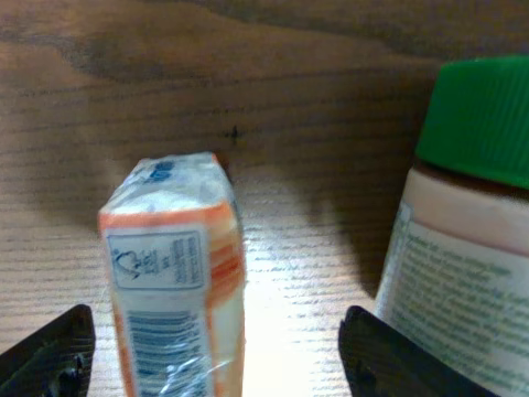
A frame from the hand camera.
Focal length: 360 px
Q: Does dragging the container at (472, 290) leftward take it away from the middle of the image?
(A) yes
(B) no
A: (B) no
Q: If you rotated this photo by 180 degrees, would the barcode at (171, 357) be the lower of the two, compared with the packet at (169, 218)?
(A) no
(B) yes
A: (A) no
Q: When handing tools across in bottom-to-top image order, which of the packet at (169, 218) or the barcode passes over last?
(A) the barcode
(B) the packet
A: (B) the packet
